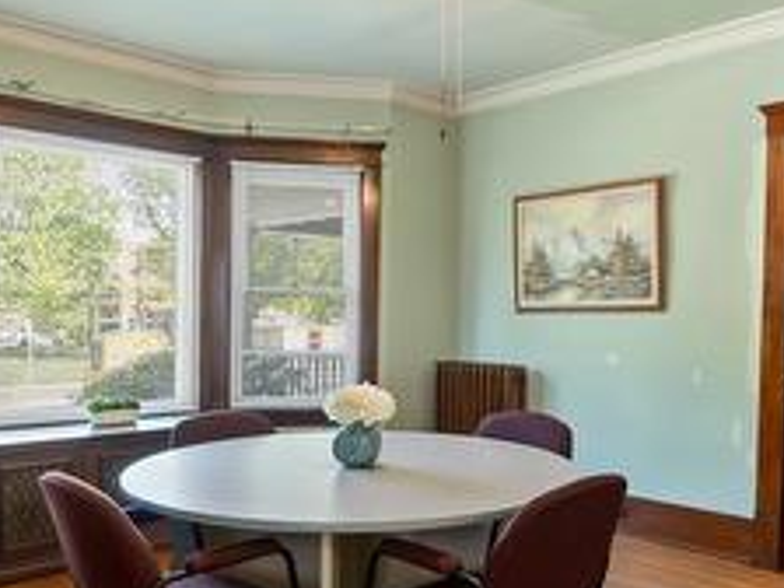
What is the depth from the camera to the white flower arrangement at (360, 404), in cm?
266.0
